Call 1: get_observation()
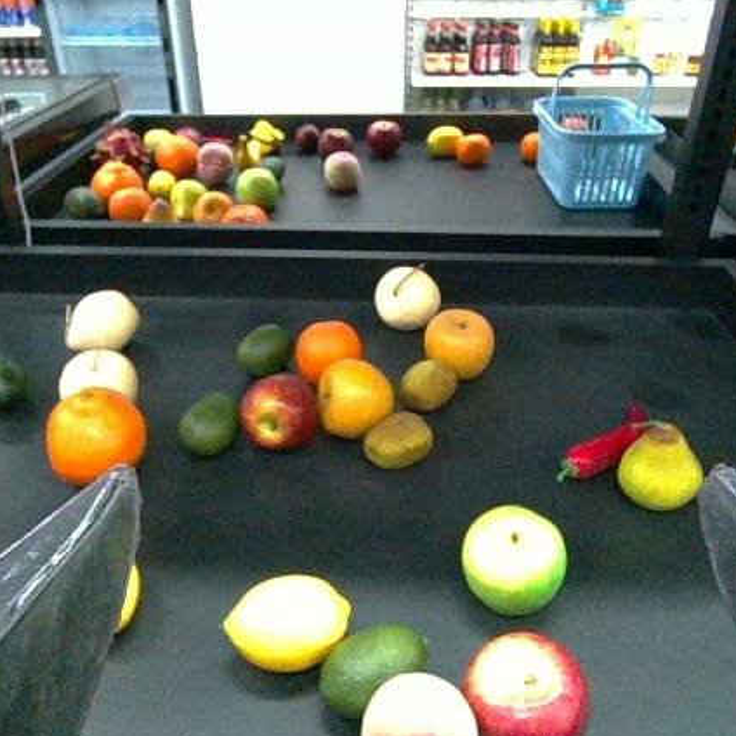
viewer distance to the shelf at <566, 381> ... 0.846 metres
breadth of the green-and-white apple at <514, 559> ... 0.084 metres
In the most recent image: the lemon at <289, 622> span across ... 0.079 metres
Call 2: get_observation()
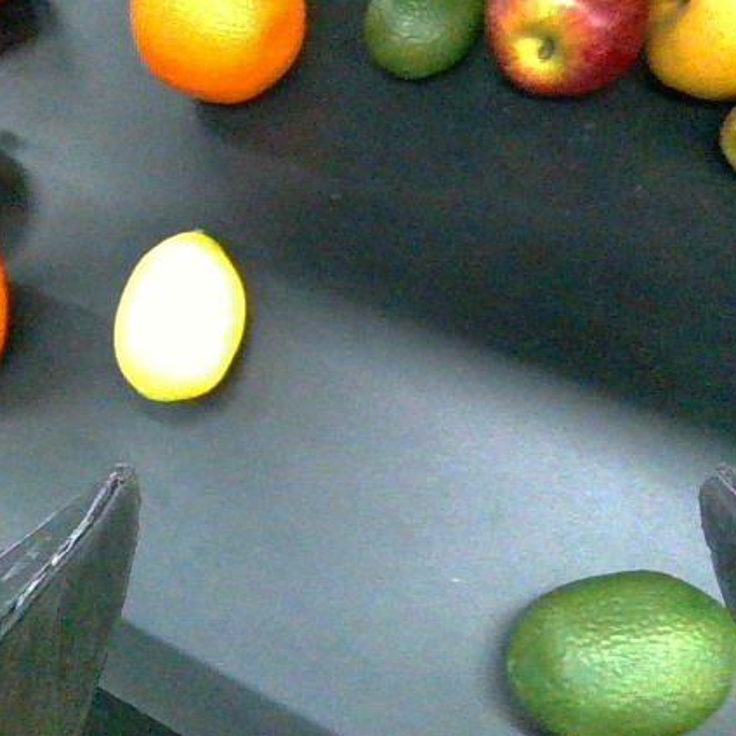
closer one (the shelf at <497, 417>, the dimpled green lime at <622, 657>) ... the dimpled green lime
